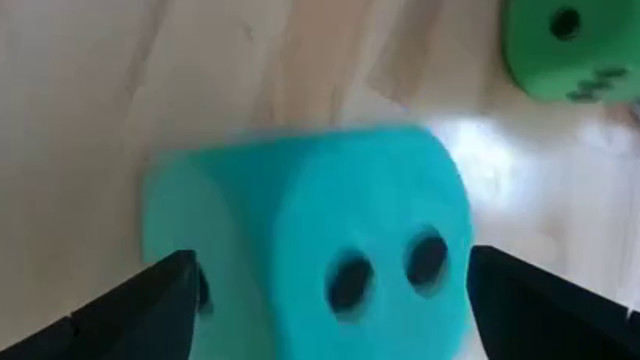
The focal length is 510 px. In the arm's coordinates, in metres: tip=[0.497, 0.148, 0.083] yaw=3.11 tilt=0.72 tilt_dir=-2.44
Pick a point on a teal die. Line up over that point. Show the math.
Teal die: at (308, 272)
Where the gripper would land: (303, 273)
Gap right in the image ≈ 0.002 m
Gap up in the image ≈ 0.000 m
Image right, in the arm's axes = (cos(yaw), sin(yaw)) = (cos(3.11), sin(3.11)) = (-1.000, 0.032)
Image up, in the arm's axes = (-sin(yaw), cos(yaw)) = (-0.032, -1.000)
Move = gap right × image right + gap up × image up = 0.002 × (-1.000, 0.032) + 0.000 × (-0.032, -1.000) = (-0.002, 0.000) m
Target = tip + move = (0.497, 0.148) + (-0.002, 0.000) = (0.495, 0.148) m
Length of the move = √((-0.002)² + 0.000²) = 0.002 m
Already lined up (within 0.02 m)? 0.002 < 0.02, so yes
